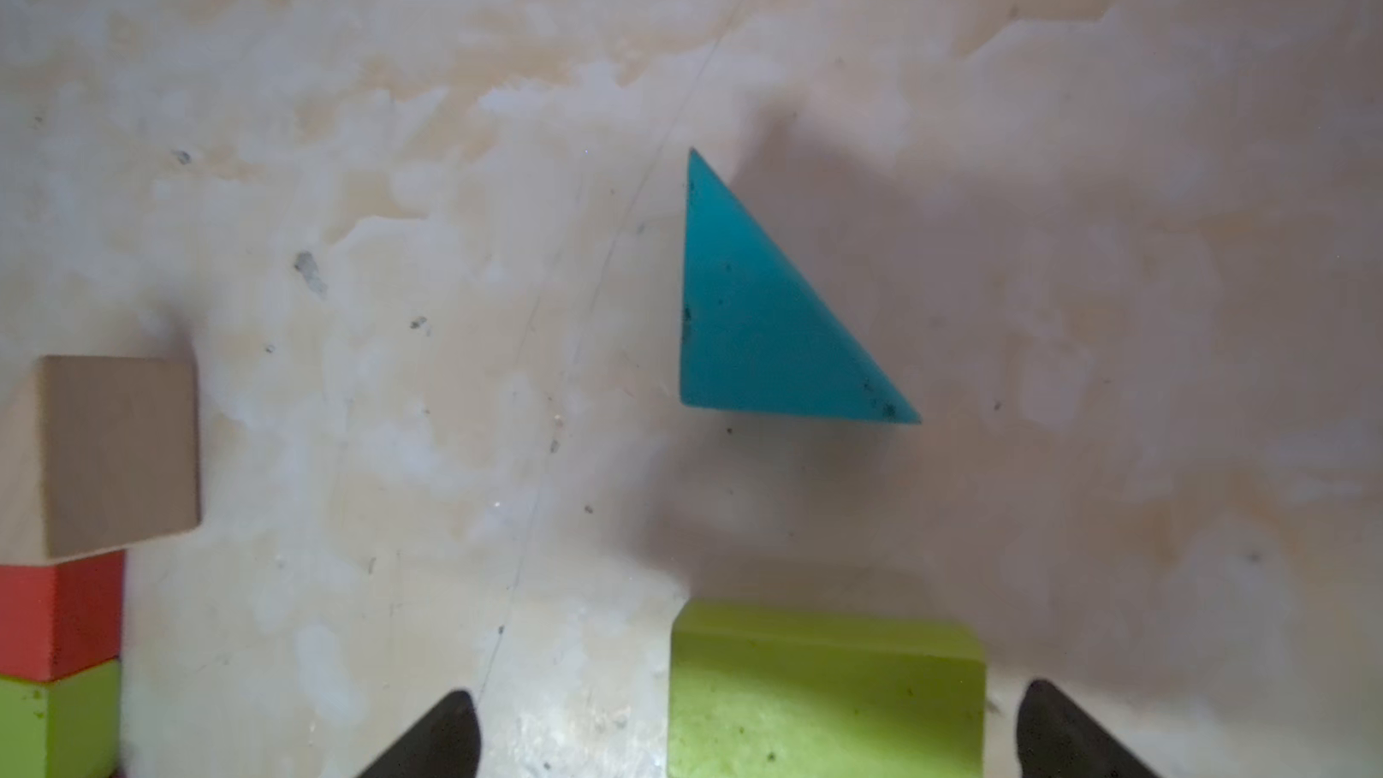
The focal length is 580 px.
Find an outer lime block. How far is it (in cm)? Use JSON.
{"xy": [831, 709], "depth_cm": 10.9}
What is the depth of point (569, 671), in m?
0.133
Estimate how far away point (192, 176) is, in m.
0.146
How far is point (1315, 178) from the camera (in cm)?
10.9
